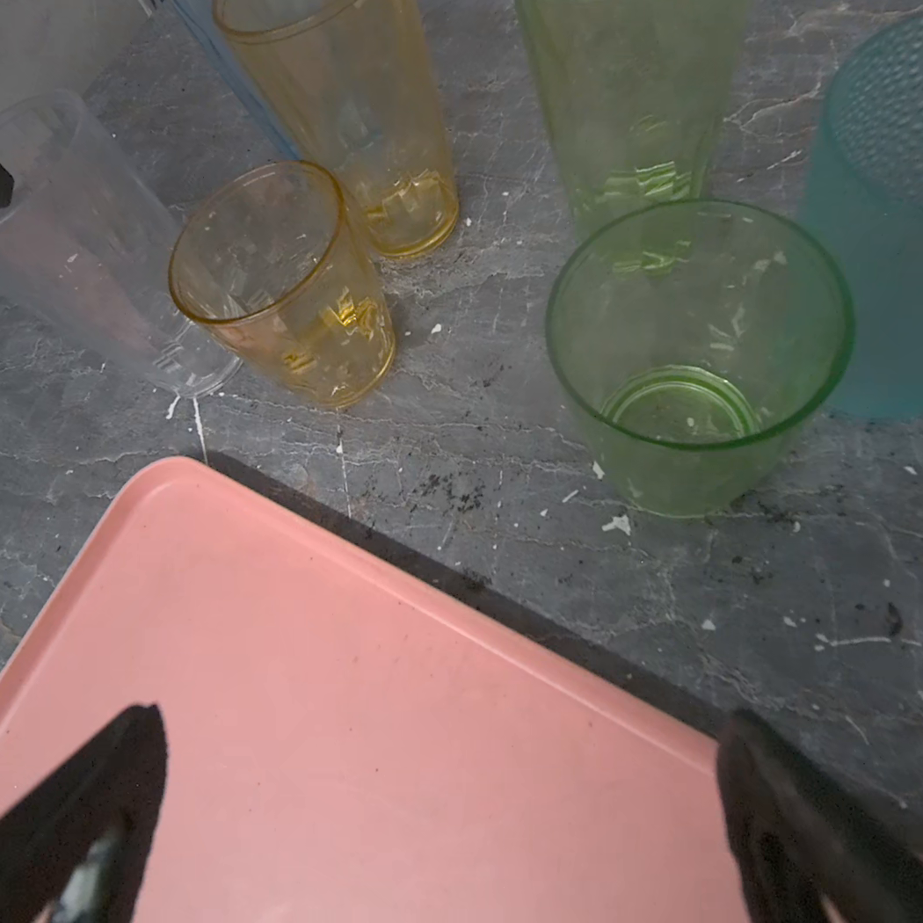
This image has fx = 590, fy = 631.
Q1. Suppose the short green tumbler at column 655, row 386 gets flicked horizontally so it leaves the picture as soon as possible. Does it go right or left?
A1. right

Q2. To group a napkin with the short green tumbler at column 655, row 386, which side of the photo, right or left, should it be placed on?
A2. right

